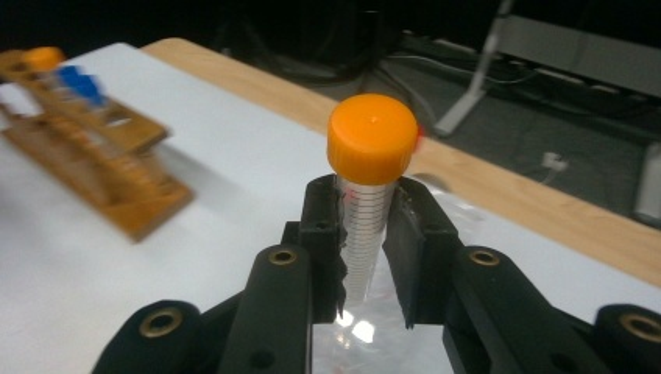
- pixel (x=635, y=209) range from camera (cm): 113.8
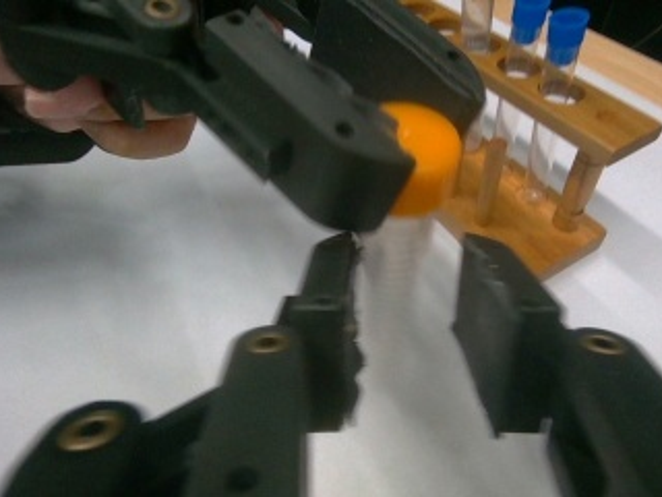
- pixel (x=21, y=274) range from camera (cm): 28.4
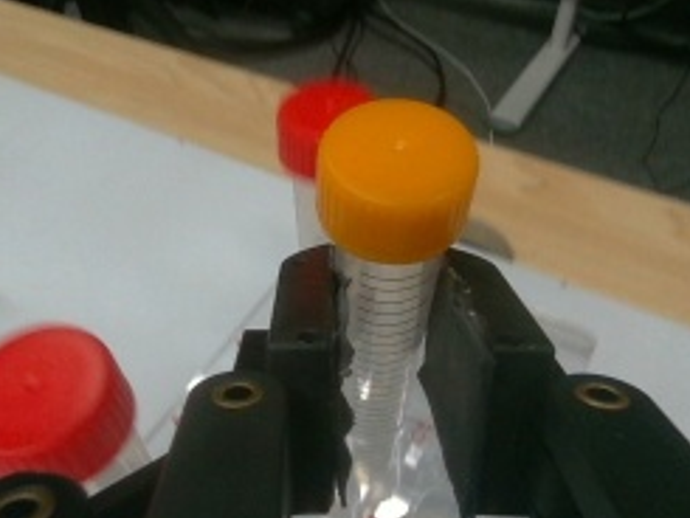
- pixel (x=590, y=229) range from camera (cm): 30.3
